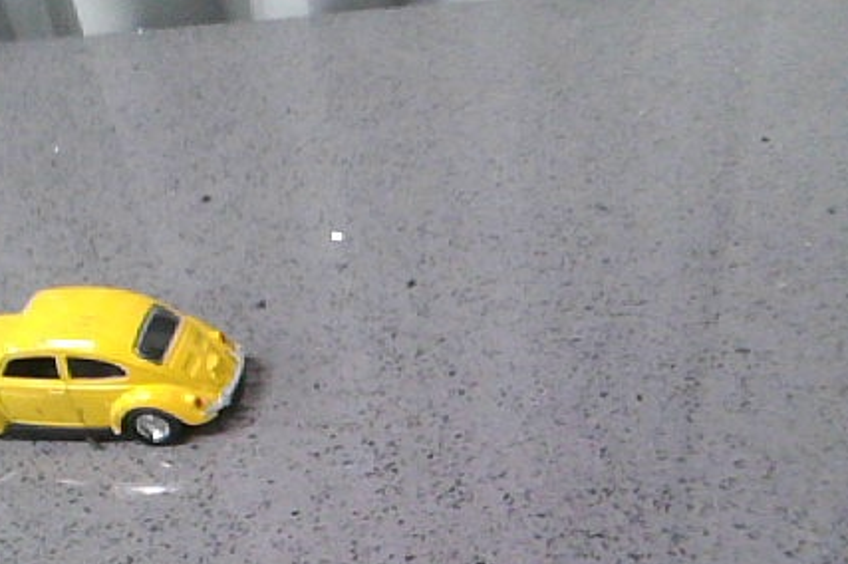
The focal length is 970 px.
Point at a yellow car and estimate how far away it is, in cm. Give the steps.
Location: (92, 360)
Opposite edges: (80, 428), (83, 287)
Span in the image = sqrt((83 - 80)^2 + (428 - 287)^2) = 141 px
Physical span: about 4.8 cm
Distance from the camera = focal length * physical span / span in the image = 970 * 4.8 / 141 = 33.0 cm
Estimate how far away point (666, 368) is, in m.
0.330
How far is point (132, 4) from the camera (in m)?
0.609
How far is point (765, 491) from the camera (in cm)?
28.7
